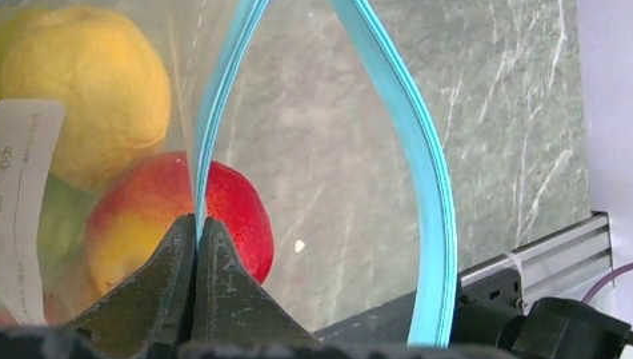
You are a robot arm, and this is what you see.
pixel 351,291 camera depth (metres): 0.50
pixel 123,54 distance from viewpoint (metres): 0.23
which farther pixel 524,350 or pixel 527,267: pixel 527,267
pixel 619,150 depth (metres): 0.72
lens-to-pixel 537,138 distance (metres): 0.66
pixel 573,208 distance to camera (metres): 0.71
